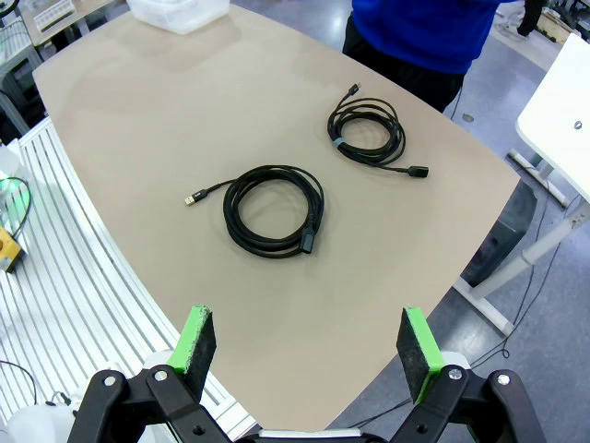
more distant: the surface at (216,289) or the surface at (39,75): The surface at (39,75)
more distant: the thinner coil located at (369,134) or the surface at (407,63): The surface at (407,63)
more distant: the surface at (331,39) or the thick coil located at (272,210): The surface at (331,39)
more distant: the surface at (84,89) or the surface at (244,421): The surface at (84,89)
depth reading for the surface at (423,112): 587 millimeters
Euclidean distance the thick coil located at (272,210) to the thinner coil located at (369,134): 224 millimeters
